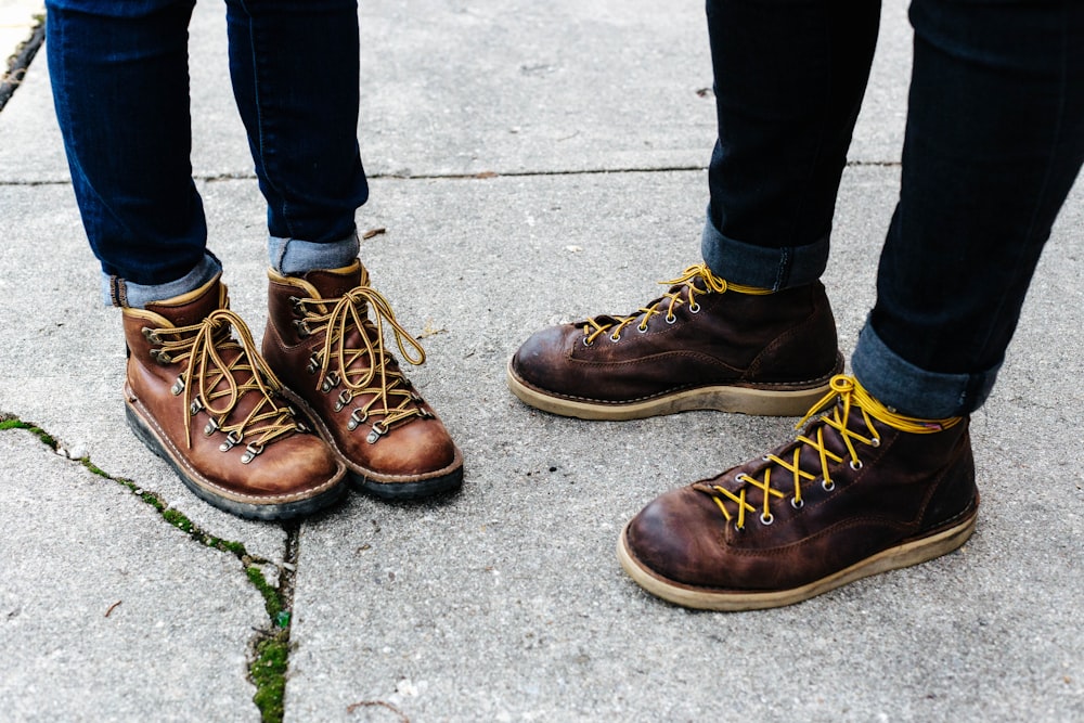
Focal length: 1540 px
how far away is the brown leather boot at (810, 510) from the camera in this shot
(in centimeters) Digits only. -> 121.4
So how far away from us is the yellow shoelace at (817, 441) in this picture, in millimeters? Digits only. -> 1228
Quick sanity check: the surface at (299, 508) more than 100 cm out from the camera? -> yep
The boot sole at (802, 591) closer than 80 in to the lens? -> yep
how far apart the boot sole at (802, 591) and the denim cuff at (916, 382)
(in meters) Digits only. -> 0.195
